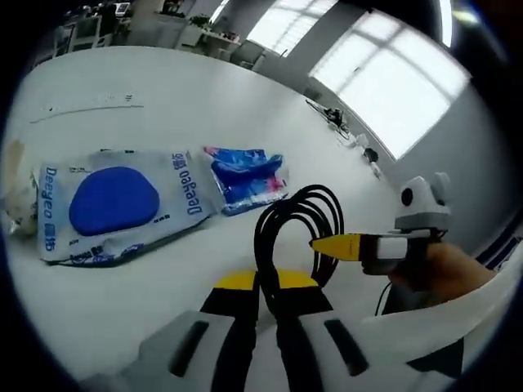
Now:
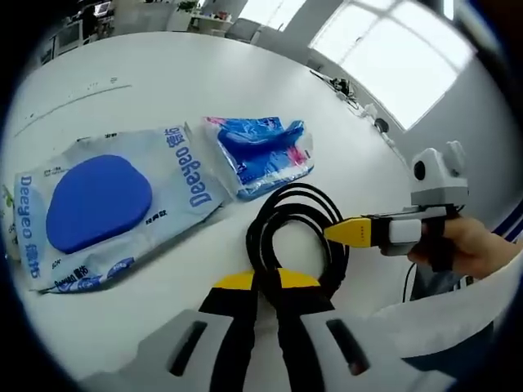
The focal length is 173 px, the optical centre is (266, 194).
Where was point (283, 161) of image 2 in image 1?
[261, 187]
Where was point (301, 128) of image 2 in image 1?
[280, 161]
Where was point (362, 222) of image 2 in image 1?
moved
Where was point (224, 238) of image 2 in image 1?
[209, 241]
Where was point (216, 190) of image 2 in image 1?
[206, 205]
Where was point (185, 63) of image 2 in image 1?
[191, 89]
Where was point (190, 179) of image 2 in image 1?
[189, 195]
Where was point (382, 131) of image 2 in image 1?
[371, 160]
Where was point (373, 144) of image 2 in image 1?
[357, 173]
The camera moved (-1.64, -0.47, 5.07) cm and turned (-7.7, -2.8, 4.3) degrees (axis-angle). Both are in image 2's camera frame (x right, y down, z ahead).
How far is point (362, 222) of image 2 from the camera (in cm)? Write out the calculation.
Same point in image 1: it moved, so can't triangulate
Estimated depth ≈ 13.7 cm
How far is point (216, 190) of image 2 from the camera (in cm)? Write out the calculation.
Same point in image 1: (206, 205)
Lens distortion: small
Without the rotation = (206, 205) rotated by (7.7, 2.8, -4.3) degrees = (215, 186)
Shift in y = 186 - 190 = -4 px, too small to triangulate
Estimated depth ≈ 13.0 cm
